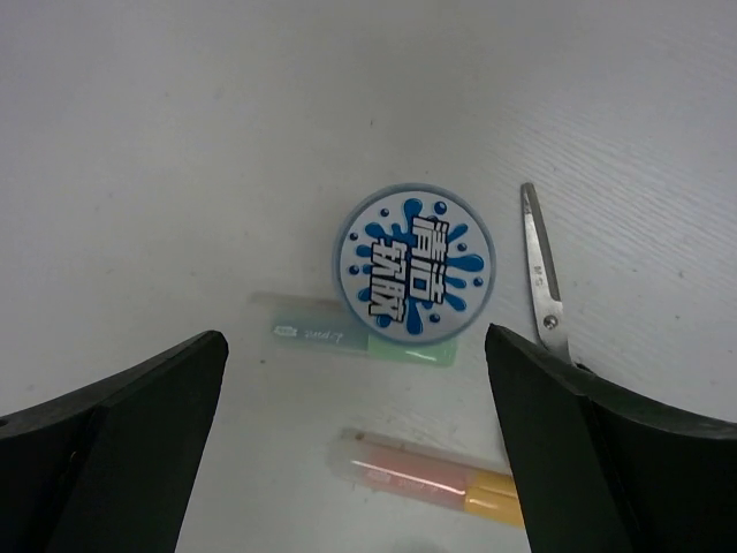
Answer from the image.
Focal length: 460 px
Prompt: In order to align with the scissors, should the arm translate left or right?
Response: right

